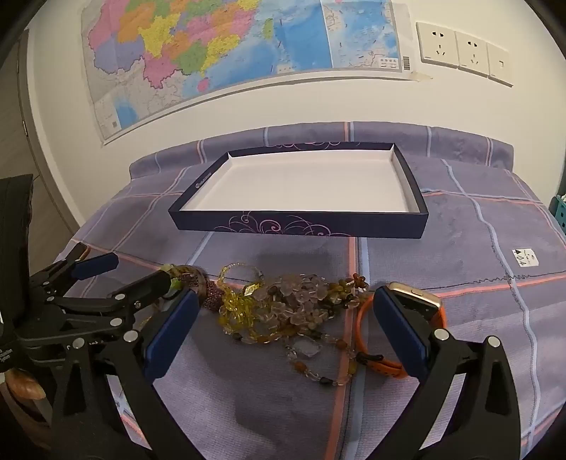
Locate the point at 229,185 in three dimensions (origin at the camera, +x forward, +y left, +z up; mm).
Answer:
(340, 91, 70)

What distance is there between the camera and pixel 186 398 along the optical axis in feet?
0.36

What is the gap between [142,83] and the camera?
1.283 ft

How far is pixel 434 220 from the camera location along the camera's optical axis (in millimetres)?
200

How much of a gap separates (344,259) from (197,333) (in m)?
0.14

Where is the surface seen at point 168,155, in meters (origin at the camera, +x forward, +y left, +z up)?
(0.504, 0.317, 0.197)

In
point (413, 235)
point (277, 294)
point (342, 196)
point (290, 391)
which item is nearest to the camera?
point (290, 391)

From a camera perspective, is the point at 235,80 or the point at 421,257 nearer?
the point at 421,257

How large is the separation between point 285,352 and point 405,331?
90 mm

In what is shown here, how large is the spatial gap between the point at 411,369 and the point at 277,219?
177 millimetres

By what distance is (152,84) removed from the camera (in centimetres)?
39.2

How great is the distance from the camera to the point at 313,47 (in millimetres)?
298

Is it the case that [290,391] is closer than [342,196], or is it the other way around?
[290,391]

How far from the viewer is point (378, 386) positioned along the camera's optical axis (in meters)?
0.10

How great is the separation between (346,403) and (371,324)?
61mm

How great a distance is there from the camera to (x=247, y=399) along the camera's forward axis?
10.8cm

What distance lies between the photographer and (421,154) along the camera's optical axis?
35.3 cm

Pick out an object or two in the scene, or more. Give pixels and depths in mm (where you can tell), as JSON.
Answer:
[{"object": "white paper tag", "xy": [524, 257]}, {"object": "orange band watch", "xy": [417, 311]}, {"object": "shallow dark blue box", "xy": [301, 225], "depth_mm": 213}]
